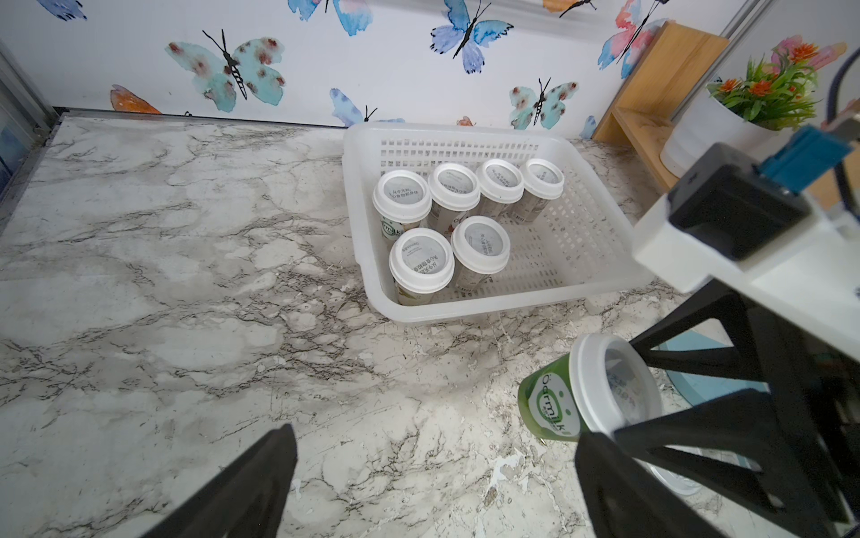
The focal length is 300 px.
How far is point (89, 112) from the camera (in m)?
0.442
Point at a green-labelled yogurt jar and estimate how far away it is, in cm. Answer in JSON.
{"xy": [558, 405], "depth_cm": 19.0}
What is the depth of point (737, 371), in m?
0.165
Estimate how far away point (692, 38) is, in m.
0.577
